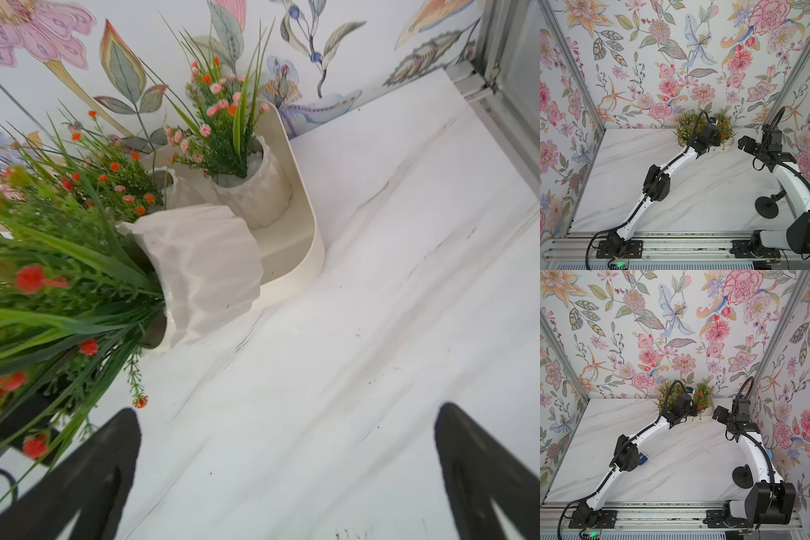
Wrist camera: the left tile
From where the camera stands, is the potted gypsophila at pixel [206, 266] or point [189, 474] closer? The potted gypsophila at pixel [206, 266].
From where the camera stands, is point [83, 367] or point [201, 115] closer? Point [83, 367].
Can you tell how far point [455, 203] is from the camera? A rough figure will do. It's roughly 0.33 m from the lens.
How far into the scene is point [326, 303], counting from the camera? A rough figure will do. Estimated at 0.35 m.
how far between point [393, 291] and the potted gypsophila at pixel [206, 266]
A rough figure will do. My estimate is 0.22 m.
